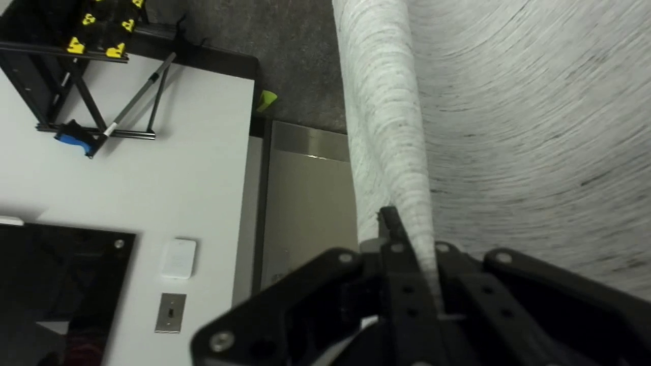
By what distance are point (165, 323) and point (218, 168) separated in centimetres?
60.0

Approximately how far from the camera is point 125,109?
143.9 cm

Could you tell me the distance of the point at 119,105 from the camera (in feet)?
4.795

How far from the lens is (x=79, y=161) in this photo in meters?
1.296

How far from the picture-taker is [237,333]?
0.089m

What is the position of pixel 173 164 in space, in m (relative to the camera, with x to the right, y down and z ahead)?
(-0.588, -0.074, 1.428)

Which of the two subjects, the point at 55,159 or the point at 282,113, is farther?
the point at 282,113

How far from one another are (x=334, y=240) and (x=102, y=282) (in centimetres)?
116.1

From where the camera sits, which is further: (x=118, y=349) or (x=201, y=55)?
(x=201, y=55)

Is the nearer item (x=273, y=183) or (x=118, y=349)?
(x=118, y=349)

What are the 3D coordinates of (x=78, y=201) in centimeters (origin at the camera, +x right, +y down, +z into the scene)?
(-82.5, 5.8, 123.8)

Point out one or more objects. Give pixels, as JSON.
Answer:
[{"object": "curtain", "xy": [391, 117]}]

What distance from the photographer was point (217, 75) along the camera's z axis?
1.722 m

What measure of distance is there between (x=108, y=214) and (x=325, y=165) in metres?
1.268

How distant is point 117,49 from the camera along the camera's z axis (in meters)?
1.035

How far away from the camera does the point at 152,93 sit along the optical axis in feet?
5.068

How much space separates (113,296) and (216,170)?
0.566 metres

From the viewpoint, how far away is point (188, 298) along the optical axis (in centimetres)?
123.9
